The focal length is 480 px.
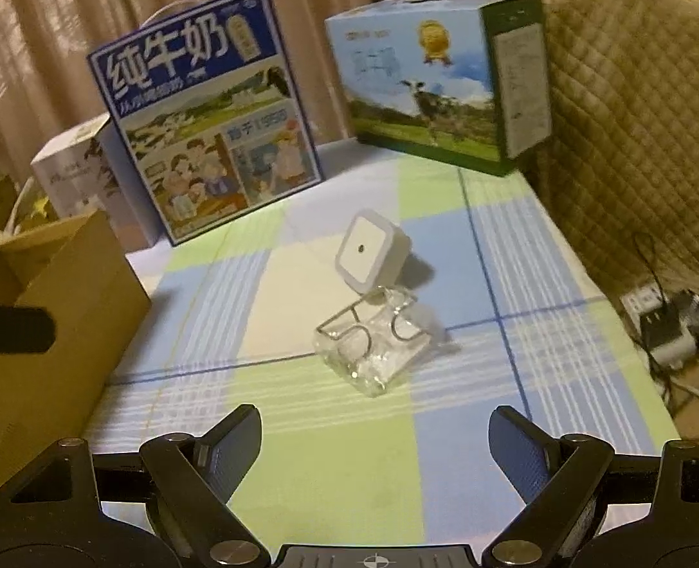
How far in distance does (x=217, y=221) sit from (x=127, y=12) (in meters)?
1.189

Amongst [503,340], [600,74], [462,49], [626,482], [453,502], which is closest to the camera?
[626,482]

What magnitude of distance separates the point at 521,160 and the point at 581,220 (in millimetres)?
245

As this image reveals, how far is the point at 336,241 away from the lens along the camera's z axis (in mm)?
515

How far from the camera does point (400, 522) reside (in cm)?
25.4

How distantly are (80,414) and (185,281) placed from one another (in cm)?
20.2

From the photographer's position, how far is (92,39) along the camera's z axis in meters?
1.358

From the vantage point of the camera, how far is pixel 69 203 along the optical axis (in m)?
0.584

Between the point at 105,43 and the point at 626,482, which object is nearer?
the point at 626,482

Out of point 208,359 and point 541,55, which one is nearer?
point 208,359

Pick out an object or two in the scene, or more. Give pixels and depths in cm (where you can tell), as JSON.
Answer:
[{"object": "clear glass holder", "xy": [372, 346]}, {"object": "white night light", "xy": [369, 249], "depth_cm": 40.8}]

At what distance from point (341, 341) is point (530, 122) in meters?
0.366

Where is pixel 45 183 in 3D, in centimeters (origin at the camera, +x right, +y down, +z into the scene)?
(-42.8, -14.3, 56.7)

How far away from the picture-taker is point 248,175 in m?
0.596

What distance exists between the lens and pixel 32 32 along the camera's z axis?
1.302m

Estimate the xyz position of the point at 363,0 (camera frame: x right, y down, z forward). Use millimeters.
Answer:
(31, -844, 1254)

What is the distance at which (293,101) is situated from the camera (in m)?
0.565

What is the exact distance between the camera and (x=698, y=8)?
517 mm
